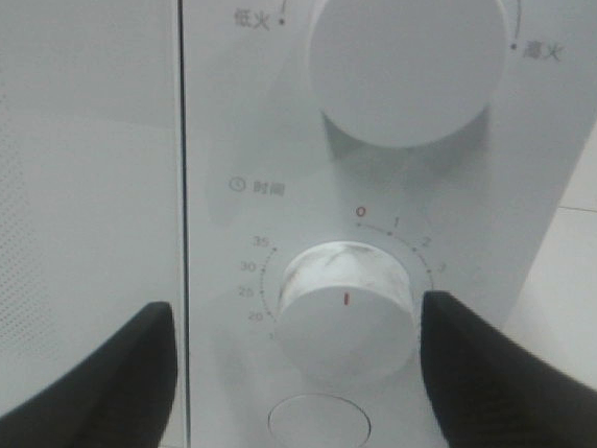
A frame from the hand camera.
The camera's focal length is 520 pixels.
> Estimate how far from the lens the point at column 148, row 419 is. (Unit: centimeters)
Approximately 9.9 cm.
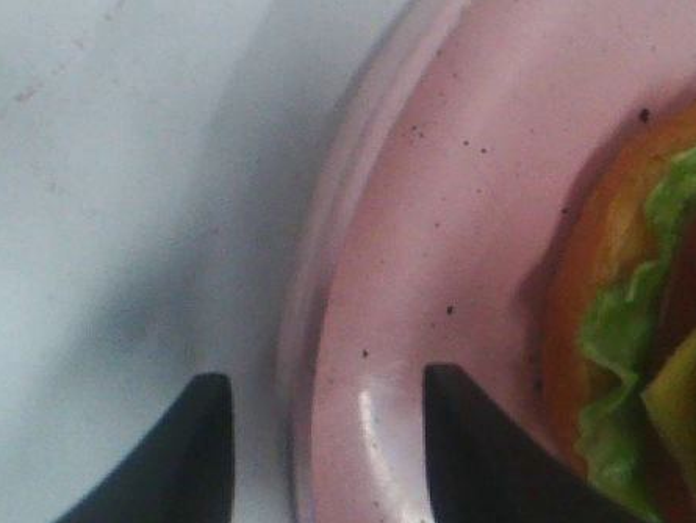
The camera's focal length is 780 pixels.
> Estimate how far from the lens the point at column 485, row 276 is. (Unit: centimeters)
Approximately 16.1 cm.
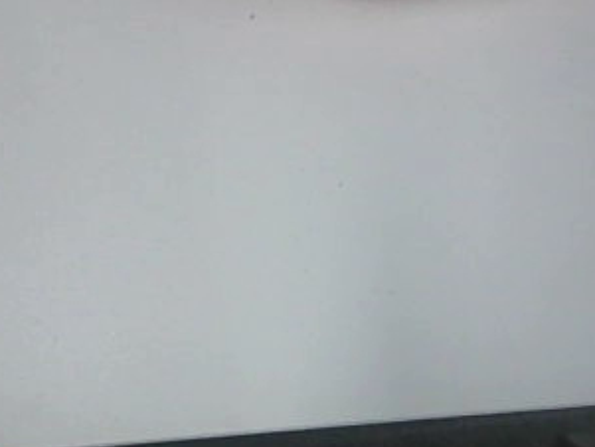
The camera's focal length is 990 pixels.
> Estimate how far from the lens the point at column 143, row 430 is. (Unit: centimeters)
Approximately 31.4 cm.
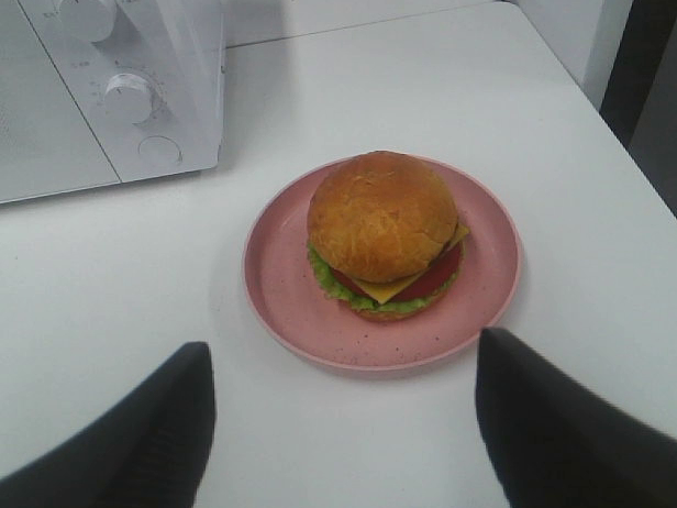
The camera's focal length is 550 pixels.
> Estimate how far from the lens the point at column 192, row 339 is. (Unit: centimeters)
Approximately 41.9 cm.
